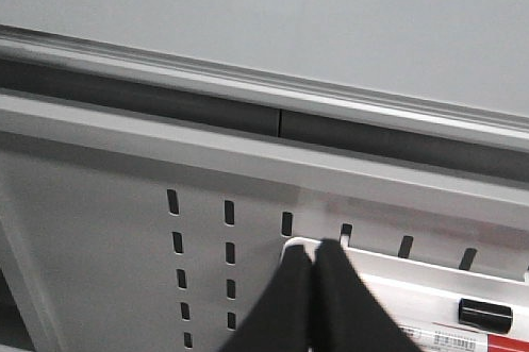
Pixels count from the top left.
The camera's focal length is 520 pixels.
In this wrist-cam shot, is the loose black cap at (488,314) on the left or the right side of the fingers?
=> Right.
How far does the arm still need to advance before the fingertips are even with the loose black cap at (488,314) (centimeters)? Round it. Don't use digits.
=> Seventeen centimetres.
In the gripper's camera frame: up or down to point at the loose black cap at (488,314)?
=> Down.
